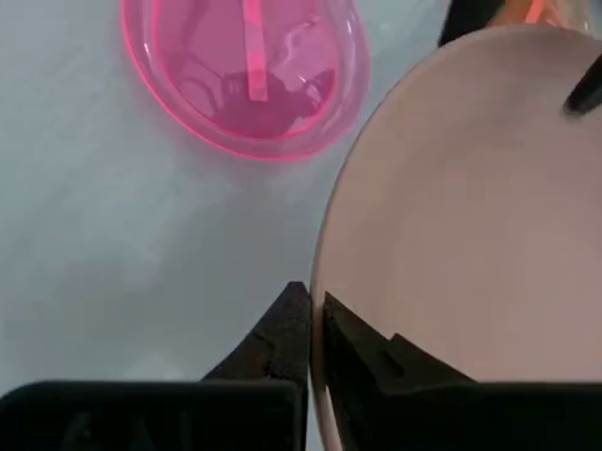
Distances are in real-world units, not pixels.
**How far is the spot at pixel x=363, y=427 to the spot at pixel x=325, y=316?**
It comes to 2.7 centimetres.

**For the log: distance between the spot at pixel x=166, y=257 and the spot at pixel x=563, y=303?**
roughly 17.8 centimetres

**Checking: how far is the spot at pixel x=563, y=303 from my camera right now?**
Roughly 16.4 centimetres.

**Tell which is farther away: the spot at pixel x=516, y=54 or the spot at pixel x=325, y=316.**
The spot at pixel x=516, y=54 is more distant.

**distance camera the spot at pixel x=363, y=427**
The camera is 6.6 centimetres from the spot at pixel x=363, y=427.

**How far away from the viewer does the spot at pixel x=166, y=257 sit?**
Somewhere near 20.9 centimetres.

